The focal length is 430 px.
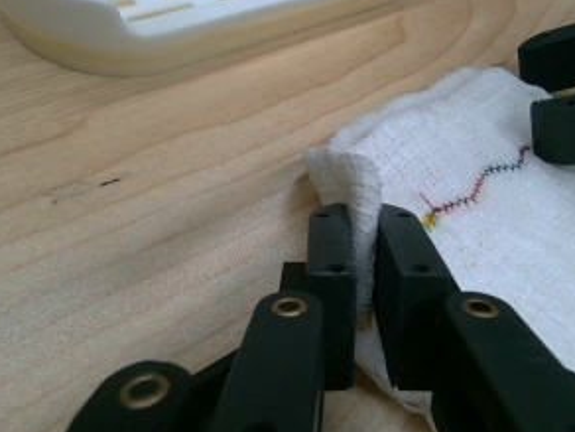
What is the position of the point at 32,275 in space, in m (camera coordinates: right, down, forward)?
(-0.055, 0.013, 0.096)

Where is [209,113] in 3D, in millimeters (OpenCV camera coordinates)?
(-23, -31, 130)

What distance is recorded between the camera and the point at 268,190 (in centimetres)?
12.0

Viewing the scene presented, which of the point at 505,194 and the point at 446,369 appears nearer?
the point at 446,369

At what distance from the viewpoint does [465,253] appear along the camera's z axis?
10.1cm

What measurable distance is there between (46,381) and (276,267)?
5.3 centimetres

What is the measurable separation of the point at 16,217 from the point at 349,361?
0.269ft

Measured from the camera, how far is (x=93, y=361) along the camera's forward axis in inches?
3.50

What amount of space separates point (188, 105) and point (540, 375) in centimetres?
11.4

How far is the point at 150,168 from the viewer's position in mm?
116

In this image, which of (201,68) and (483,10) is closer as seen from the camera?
(201,68)

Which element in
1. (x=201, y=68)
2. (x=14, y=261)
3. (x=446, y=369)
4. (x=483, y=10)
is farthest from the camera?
(x=483, y=10)

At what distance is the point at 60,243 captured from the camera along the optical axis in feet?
0.330

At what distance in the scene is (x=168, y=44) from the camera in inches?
5.05

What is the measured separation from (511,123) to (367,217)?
87 millimetres

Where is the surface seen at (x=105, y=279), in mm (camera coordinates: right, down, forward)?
(-41, 14, 98)

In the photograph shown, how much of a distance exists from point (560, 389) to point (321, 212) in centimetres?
5.7

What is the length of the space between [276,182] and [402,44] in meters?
0.093

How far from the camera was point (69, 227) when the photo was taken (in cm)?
10.3

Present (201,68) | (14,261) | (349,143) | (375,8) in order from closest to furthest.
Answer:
(14,261) < (349,143) < (201,68) < (375,8)

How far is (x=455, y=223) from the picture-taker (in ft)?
0.344

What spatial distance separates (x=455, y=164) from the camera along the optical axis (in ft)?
0.388

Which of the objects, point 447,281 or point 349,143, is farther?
point 349,143
